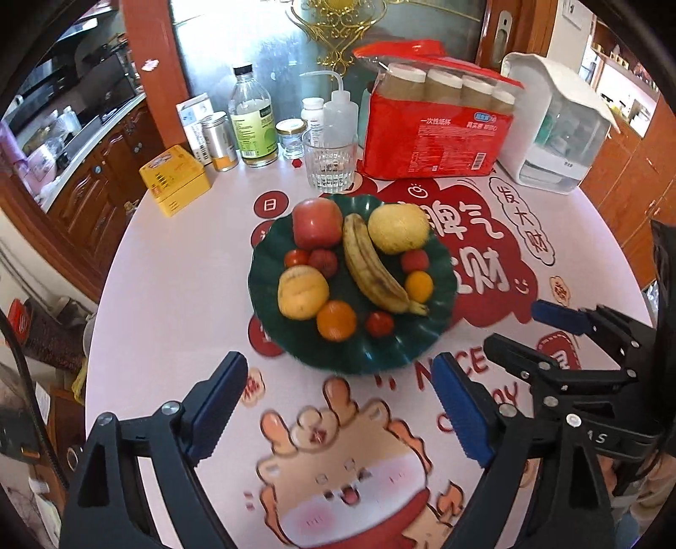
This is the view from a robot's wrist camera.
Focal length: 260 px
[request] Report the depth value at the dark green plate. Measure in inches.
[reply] 10 inches
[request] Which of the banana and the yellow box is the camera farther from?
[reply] the yellow box
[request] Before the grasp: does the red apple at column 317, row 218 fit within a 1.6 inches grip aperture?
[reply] no
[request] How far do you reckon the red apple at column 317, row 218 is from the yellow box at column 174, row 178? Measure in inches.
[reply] 11 inches
